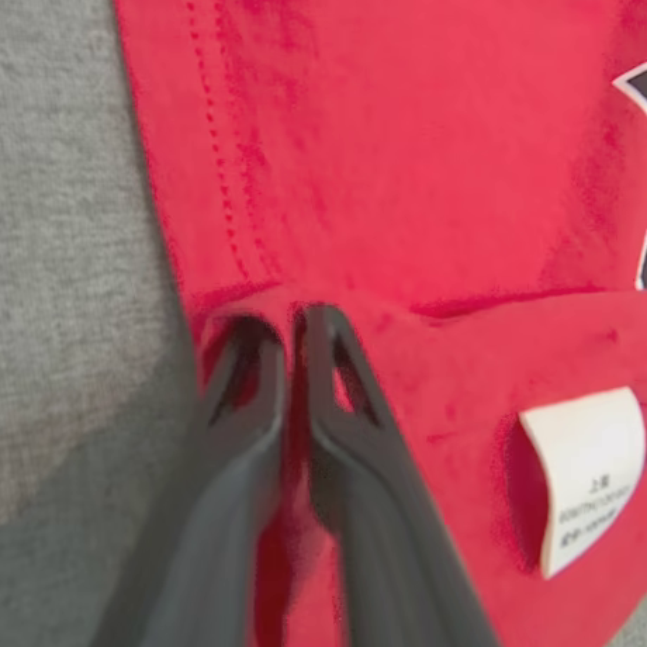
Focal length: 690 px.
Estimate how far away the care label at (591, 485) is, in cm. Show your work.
Real span ≈ 2.7 cm
Opposite edges: (578, 398), (599, 539)
Span in pixels = √((599 − 578)² + (539 − 398)²) = 143 px
Depth = focal length × real span / span in pixels = 690 × 2.7 / 143 = 13.0 cm
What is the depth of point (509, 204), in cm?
15.1
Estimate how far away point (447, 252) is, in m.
0.14
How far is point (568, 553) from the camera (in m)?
0.13
